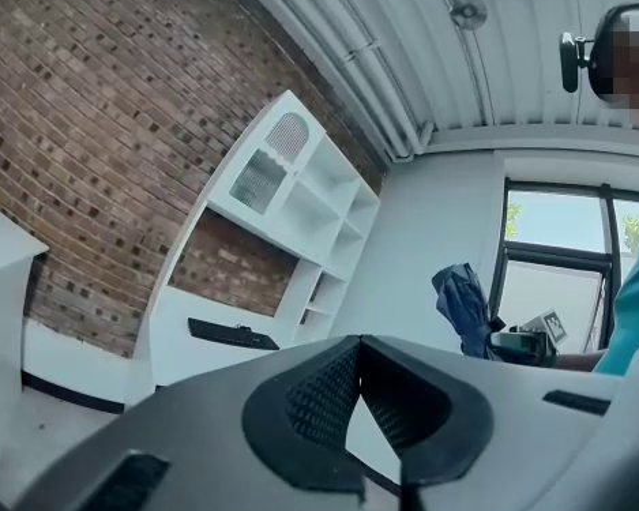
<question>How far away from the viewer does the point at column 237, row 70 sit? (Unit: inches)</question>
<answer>roughly 36.7 inches</answer>
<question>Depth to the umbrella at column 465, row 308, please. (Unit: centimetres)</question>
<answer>roughly 27.0 centimetres</answer>
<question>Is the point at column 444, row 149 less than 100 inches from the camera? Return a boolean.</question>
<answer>true</answer>
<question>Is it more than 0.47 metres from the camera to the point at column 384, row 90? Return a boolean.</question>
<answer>true</answer>
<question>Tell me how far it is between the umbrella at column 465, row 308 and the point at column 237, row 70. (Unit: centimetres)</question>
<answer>roughly 152.4 centimetres</answer>
